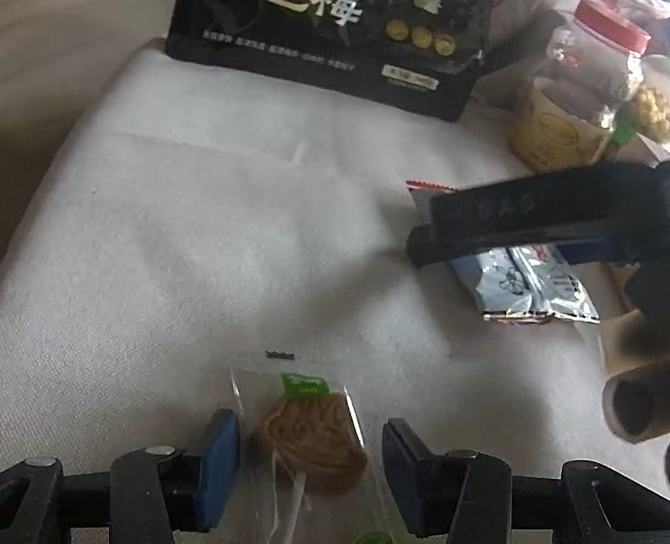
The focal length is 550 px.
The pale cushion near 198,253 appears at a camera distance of 22cm.
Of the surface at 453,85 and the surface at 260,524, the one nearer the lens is the surface at 260,524.
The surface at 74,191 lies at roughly 23cm from the camera.
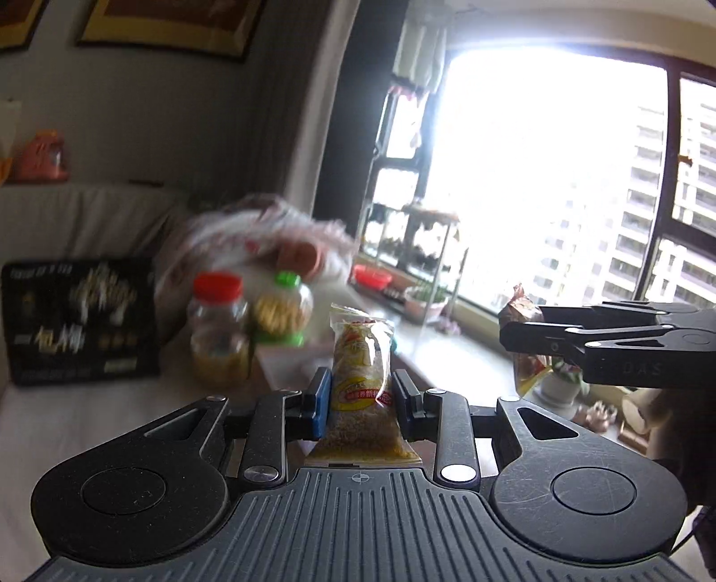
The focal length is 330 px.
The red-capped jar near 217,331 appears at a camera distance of 41cm.
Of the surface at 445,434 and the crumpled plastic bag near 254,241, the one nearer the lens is the surface at 445,434.
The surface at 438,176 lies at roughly 282cm from the camera.
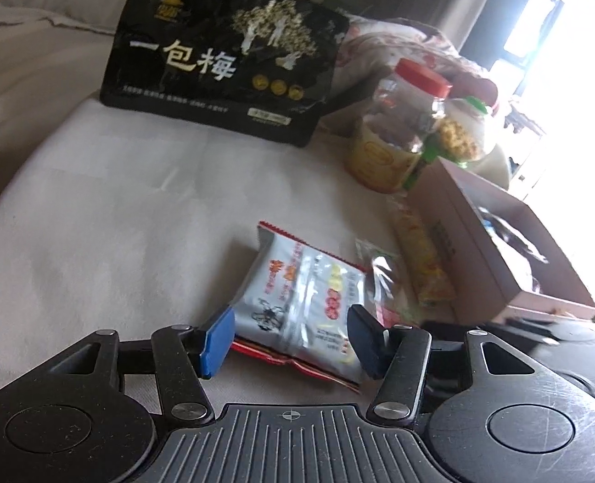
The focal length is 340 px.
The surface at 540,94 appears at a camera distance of 207cm.
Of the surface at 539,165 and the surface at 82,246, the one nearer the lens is the surface at 82,246.
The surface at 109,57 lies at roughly 27cm from the camera.
